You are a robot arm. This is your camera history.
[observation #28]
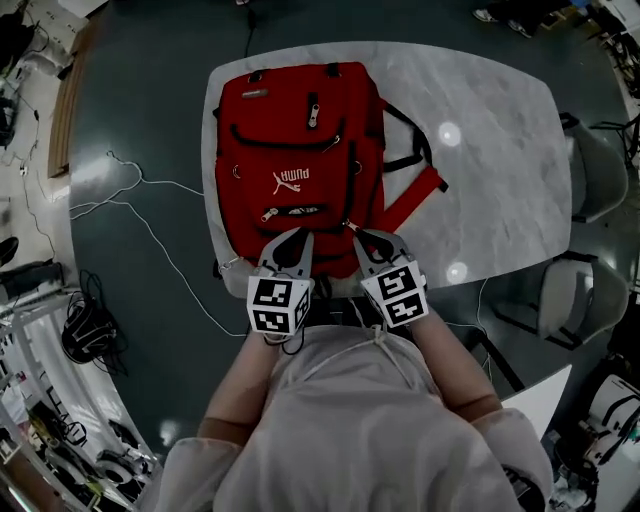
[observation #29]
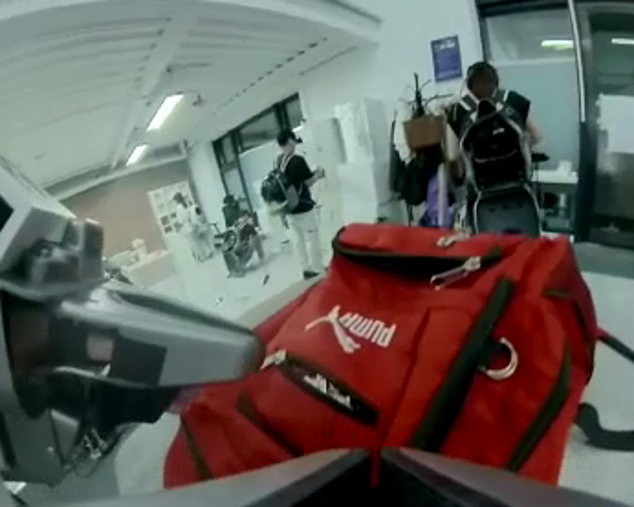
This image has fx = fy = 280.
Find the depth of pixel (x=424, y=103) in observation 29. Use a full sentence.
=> Pixel (x=424, y=103) in observation 29 sits 235.0 cm from the camera.
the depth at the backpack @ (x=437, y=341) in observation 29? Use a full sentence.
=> The backpack @ (x=437, y=341) in observation 29 sits 18.1 cm from the camera.
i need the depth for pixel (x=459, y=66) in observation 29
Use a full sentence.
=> Pixel (x=459, y=66) in observation 29 has a depth from the camera of 229.7 cm.
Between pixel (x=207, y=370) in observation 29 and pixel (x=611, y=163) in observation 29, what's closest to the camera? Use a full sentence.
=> Between pixel (x=611, y=163) in observation 29 and pixel (x=207, y=370) in observation 29, the nearer to the camera turns out to be pixel (x=207, y=370) in observation 29.
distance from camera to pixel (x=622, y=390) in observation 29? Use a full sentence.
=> Along the camera's viewing axis, pixel (x=622, y=390) in observation 29 is 14.2 cm out.
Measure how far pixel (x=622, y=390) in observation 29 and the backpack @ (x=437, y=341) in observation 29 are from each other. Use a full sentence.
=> The vector from pixel (x=622, y=390) in observation 29 to the backpack @ (x=437, y=341) in observation 29 has a length of 21.1 cm.
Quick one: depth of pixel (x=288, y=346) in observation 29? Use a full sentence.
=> The depth of pixel (x=288, y=346) in observation 29 is 25.3 cm.
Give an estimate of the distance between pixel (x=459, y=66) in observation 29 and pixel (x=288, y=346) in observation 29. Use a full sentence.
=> The actual distance between pixel (x=459, y=66) in observation 29 and pixel (x=288, y=346) in observation 29 is close to 311.2 cm.
